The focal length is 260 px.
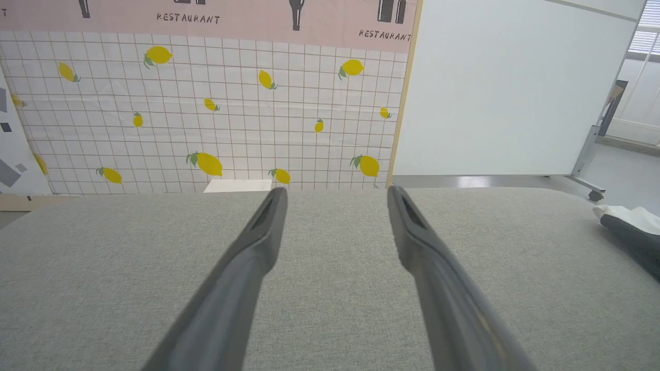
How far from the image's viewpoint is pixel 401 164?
3.934ft

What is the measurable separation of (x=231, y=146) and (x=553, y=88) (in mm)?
1424

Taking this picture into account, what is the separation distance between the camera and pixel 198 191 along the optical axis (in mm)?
977

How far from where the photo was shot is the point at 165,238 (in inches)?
12.96

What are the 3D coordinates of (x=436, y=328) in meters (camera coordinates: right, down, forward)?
(0.027, 0.037, 0.066)

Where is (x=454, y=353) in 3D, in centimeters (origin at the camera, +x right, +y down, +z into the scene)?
(2.8, 3.7, 5.6)

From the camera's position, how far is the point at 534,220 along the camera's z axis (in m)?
0.426

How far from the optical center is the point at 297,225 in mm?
369

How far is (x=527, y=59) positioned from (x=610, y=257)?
1.038m

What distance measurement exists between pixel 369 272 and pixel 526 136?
134.6 centimetres

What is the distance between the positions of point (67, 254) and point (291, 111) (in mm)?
699

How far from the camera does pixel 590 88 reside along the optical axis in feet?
3.756

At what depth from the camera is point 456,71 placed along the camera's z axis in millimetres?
1027

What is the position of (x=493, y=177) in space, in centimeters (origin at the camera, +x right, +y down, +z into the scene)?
(86.0, -4.4, 133.2)

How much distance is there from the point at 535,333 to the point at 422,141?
3.290 ft

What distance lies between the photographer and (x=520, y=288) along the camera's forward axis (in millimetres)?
287

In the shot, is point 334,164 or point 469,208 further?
point 334,164

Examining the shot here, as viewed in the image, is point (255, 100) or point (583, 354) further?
point (255, 100)

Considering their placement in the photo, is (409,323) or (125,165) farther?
(125,165)

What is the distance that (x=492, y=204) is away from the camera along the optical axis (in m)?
0.468

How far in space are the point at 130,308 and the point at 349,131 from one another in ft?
2.663

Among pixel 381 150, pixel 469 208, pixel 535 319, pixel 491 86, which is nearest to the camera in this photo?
pixel 535 319

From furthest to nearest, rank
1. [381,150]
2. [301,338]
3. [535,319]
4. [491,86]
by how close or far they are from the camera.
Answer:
[491,86], [381,150], [535,319], [301,338]
